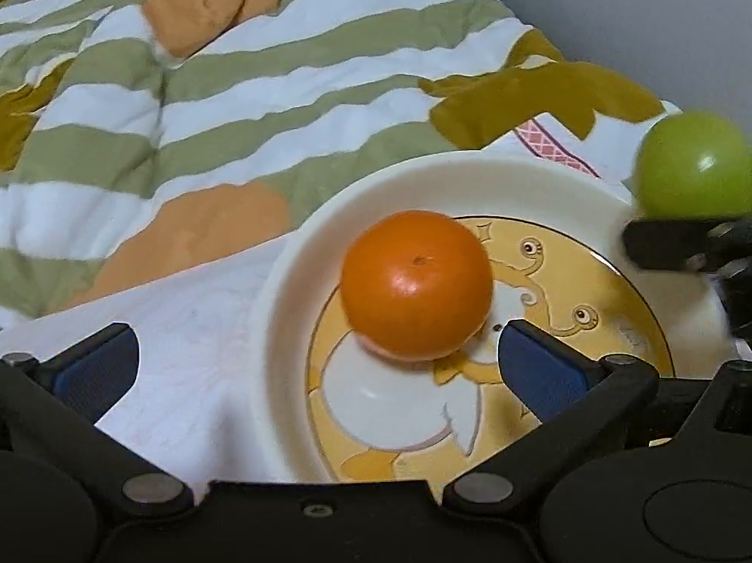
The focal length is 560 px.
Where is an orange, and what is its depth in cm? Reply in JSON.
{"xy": [416, 284], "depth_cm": 19.7}
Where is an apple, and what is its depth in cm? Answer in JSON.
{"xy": [696, 166], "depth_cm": 15.9}
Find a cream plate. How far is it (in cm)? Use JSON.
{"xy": [298, 271], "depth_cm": 22.3}
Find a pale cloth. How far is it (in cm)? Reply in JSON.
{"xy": [185, 323], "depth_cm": 24.5}
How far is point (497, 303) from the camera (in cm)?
23.8
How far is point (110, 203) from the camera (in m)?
0.506
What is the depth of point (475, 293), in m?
0.202
